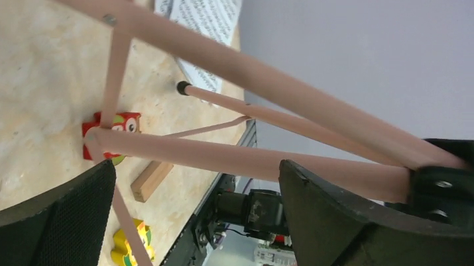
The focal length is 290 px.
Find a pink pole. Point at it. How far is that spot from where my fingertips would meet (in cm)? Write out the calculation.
Where the fingertips would meet: at (197, 167), depth ≈ 14.9 cm
Pink pole: at (377, 180), depth ≈ 13.1 cm
Forward = object depth - fingertip depth = 13.1 - 14.9 = -1.8 cm
Right of the fingertips ≈ 8.3 cm
Down from the fingertips ≈ 0.4 cm
Total distance = √(forward² + right² + down²) = √((-1.8)² + 8.3² + 0.4²) = 8.5 cm
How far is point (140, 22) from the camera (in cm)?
11.2
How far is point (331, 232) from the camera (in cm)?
9.1
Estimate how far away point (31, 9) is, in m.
0.221
